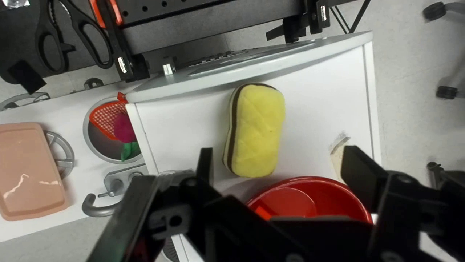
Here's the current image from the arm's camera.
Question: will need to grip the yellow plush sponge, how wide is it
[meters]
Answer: 0.048m

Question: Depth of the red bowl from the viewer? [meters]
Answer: 0.303m

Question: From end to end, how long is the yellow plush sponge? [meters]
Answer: 0.087m

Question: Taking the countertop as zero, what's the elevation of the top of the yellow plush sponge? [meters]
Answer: 0.045m

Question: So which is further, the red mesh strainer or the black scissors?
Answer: the red mesh strainer

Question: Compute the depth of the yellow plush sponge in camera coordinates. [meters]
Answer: 0.232m

